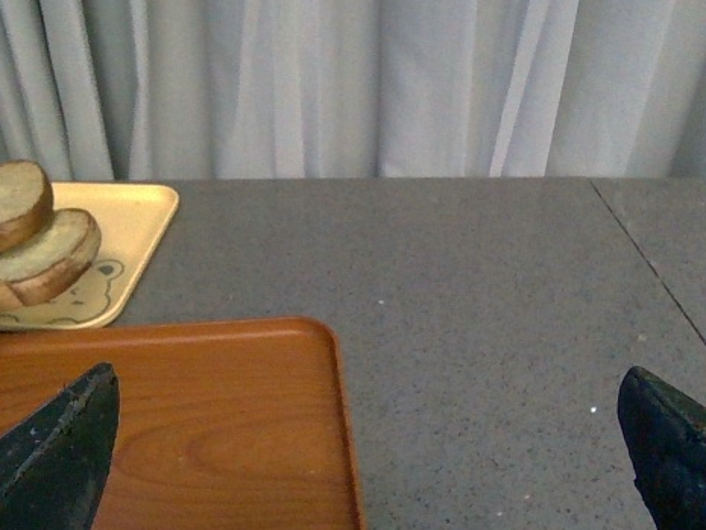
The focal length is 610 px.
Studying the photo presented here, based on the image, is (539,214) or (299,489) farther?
(539,214)

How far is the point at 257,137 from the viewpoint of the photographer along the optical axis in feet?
2.103

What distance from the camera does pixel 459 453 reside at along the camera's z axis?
0.380 meters

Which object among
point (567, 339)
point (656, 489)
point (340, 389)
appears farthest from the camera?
point (567, 339)

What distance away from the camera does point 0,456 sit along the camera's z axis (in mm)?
73

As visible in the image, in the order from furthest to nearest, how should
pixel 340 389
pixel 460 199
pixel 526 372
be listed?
pixel 460 199
pixel 526 372
pixel 340 389

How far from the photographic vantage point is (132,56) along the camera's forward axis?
596 millimetres

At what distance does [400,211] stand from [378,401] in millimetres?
260

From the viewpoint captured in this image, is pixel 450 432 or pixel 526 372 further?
pixel 526 372

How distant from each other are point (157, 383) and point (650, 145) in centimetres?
57.7

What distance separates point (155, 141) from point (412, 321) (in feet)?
1.202

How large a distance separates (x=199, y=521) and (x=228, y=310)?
186 mm

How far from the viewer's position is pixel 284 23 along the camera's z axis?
56.6 cm

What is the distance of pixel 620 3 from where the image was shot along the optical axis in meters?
0.560

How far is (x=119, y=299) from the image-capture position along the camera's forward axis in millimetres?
483

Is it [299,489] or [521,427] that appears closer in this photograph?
[299,489]

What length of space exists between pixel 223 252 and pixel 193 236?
0.149 feet

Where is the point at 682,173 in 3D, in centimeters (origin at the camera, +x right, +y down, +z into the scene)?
(38.0, -10.6, 71.4)

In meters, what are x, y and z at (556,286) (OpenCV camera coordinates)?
(0.172, 0.018, 0.523)

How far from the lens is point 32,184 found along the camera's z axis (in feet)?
1.463

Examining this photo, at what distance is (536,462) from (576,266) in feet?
0.737

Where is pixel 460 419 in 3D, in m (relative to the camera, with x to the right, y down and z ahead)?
(0.070, 0.101, 0.402)

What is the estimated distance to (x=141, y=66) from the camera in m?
0.593
